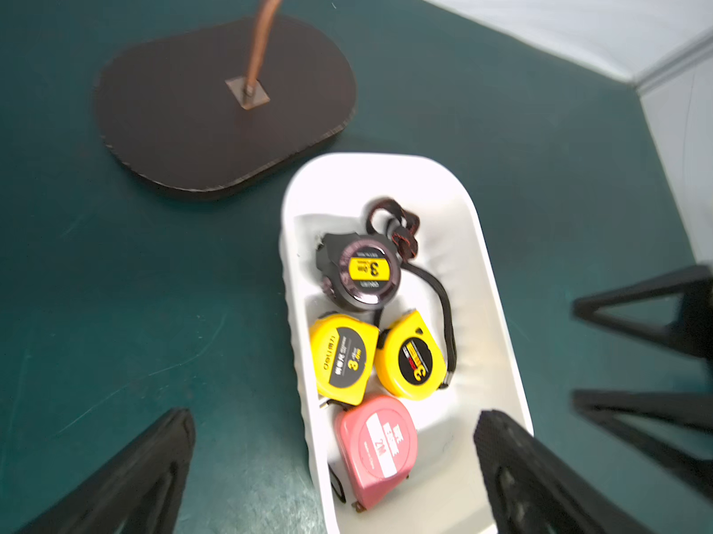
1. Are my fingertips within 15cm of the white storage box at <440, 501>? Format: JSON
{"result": false}
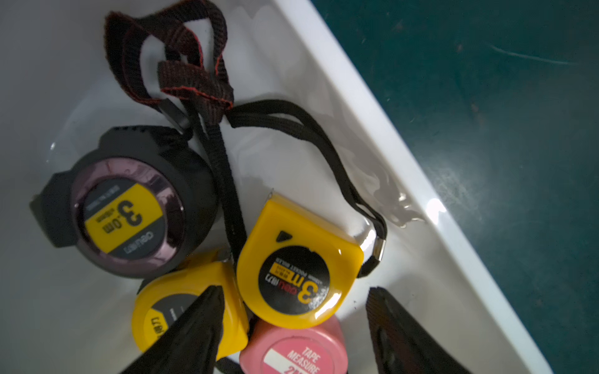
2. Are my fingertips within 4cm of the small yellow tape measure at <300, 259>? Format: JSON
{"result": true}
